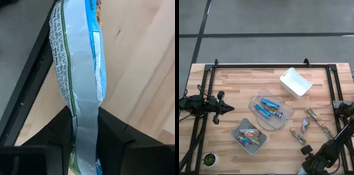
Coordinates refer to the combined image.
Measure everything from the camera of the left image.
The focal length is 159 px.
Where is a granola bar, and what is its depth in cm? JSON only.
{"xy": [78, 63], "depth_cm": 8.4}
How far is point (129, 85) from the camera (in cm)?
11.6
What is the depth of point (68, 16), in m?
0.085
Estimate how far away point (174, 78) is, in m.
0.111
